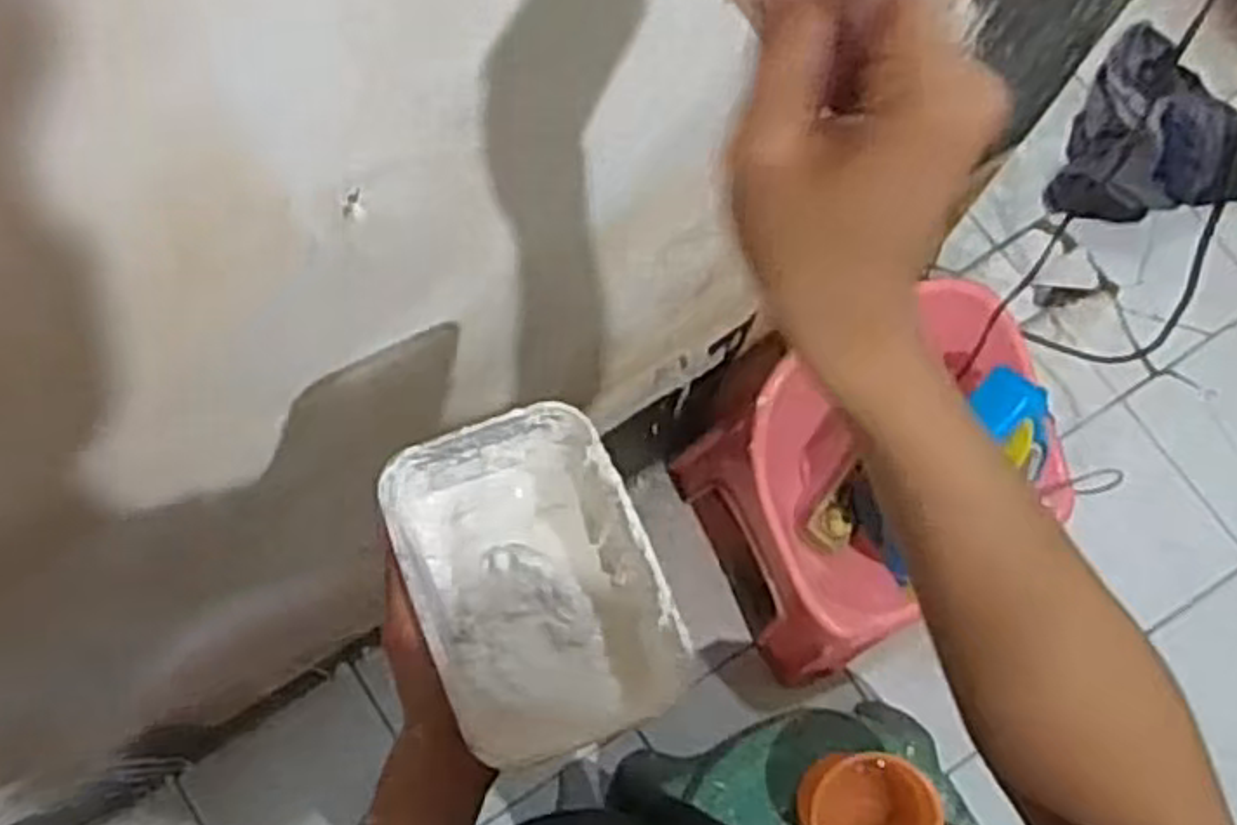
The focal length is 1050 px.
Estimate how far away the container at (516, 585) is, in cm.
54.7
